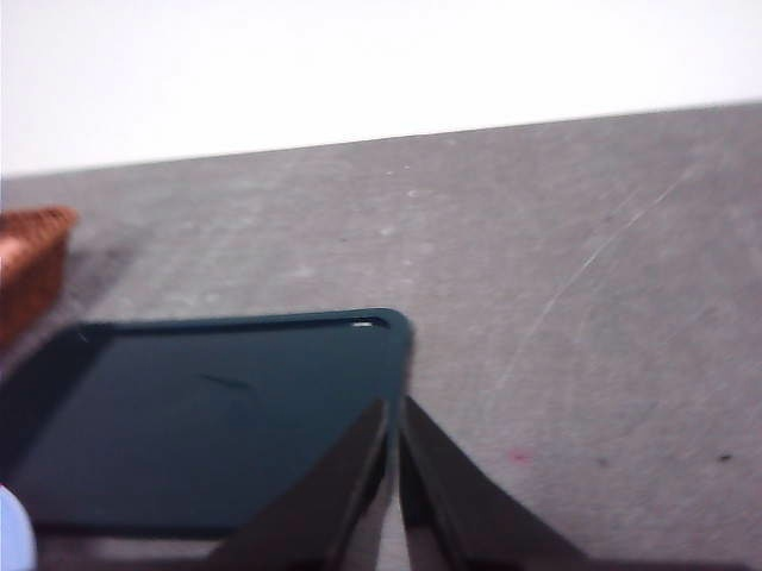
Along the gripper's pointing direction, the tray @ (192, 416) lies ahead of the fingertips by 15.8 cm.
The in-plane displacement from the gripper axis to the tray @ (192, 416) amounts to 11.5 cm to the left and 11.2 cm down.
